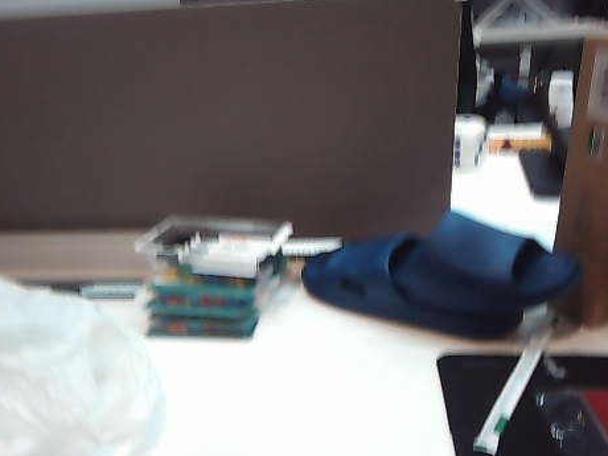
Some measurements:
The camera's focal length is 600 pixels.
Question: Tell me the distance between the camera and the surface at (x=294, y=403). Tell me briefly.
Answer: 56.4 centimeters or so.

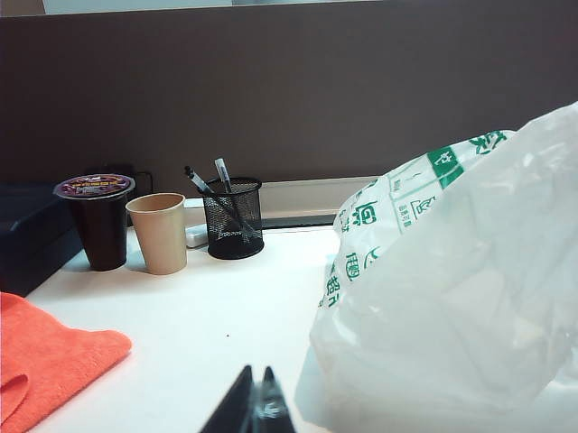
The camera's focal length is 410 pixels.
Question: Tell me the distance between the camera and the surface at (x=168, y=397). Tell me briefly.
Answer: 34.1 centimeters or so.

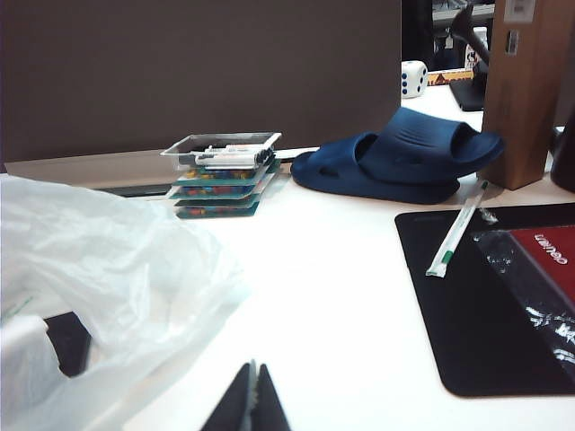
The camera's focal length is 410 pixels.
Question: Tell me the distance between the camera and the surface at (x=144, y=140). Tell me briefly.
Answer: 80.8 centimeters or so.

